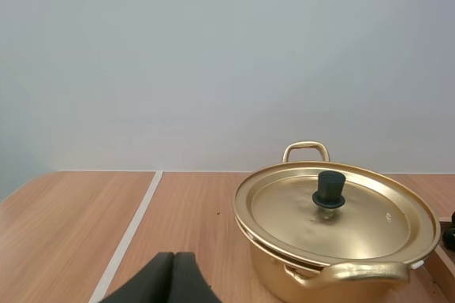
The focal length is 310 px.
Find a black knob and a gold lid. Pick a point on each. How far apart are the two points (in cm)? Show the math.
Black knob: pixel (327, 197), depth ≈ 26.6 cm
Gold lid: pixel (384, 222), depth ≈ 25.2 cm
Difference in the image plane ≈ 4.7 cm
Depth difference = 26.6 - 25.2 = 1.4 cm
Total distance = √(difference in the image plane² + depth difference²) = √(4.7² + 1.4²) = 4.9 cm
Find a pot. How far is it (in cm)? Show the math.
Position in the image: (338, 233)
Opposite edges: (237, 189), (409, 276)
Apparent size = √((409 - 237)² + (276 - 189)²) = 193 px
Physical size ≈ 16.0 cm
Depth = focal length × physical size / apparent size = 310 × 16.0 / 193 = 25.7 cm
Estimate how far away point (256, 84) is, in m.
0.423
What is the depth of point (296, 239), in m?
0.240
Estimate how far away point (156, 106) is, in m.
0.456
